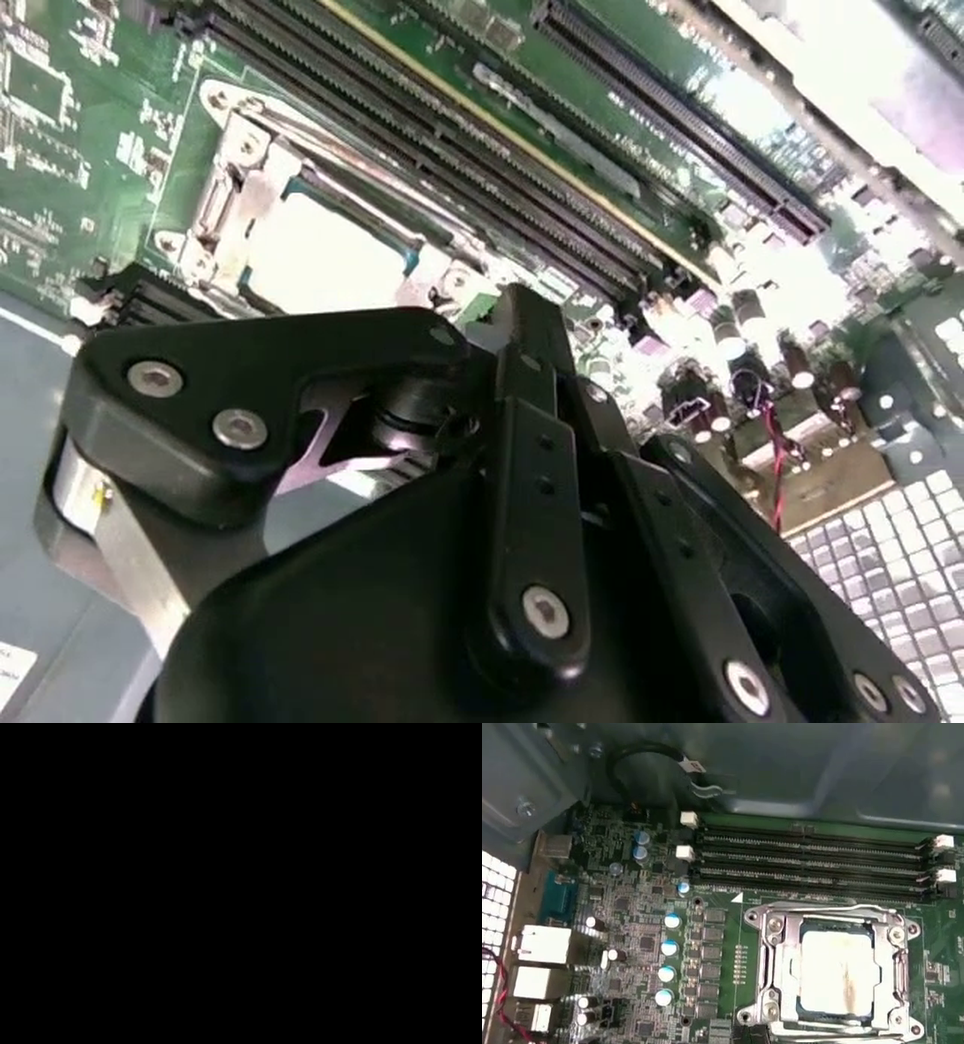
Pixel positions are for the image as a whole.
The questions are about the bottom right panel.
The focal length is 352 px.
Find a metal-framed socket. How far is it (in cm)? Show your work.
Location: (769, 979)
Opposite edges: (830, 1039), (831, 907)
Size in pixels = √((831 − 830)² + (1039 − 907)²) = 132 px
Actual size ≈ 7.3 cm
Distance from the camera = focal length × actual size ÷ size in pixels = 352 × 7.3 ÷ 132 = 19.5 cm
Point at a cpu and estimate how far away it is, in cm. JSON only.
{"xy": [836, 972], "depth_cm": 19.2}
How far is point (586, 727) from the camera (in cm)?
14.9
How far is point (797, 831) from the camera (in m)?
0.214
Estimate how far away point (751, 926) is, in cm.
20.4
